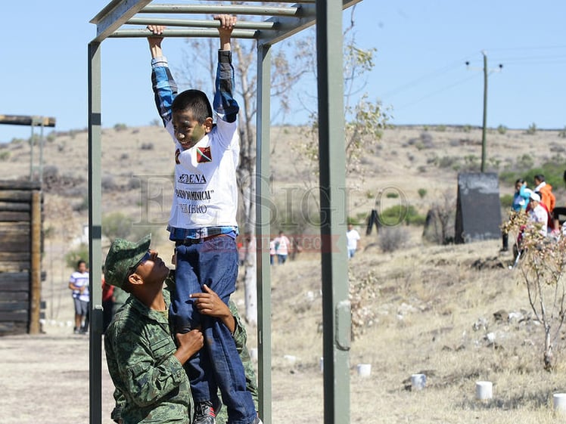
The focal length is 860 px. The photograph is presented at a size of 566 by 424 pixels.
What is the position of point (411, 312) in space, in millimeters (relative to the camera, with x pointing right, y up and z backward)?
(2158, -1694, -14440)

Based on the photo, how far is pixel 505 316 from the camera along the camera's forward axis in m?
11.6

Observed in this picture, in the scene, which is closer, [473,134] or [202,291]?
[202,291]

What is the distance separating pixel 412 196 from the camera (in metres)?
47.8

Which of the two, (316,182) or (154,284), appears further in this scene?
(316,182)

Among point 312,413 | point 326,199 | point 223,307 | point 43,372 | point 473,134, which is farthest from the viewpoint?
point 473,134

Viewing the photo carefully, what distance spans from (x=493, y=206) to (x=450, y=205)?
7.30 m

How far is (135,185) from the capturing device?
2037 inches

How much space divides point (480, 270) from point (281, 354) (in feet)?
15.2

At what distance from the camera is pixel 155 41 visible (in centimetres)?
440

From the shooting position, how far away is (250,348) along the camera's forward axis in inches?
522

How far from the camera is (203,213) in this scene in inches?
155

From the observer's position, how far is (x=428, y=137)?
7019 centimetres

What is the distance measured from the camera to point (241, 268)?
1065 inches

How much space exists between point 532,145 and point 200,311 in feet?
215

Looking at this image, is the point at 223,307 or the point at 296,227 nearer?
the point at 223,307

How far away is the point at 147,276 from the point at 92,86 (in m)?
1.14

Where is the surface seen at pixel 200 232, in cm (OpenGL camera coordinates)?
(-38, -9, -391)

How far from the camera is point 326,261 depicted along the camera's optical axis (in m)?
2.65

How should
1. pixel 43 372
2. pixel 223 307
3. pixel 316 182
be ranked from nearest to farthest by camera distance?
pixel 223 307 < pixel 43 372 < pixel 316 182

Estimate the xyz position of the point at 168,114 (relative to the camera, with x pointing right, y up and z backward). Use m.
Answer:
(-0.55, 0.47, -4.14)

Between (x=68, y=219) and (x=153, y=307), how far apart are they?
39.4 metres

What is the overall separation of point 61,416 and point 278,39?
5.35 metres
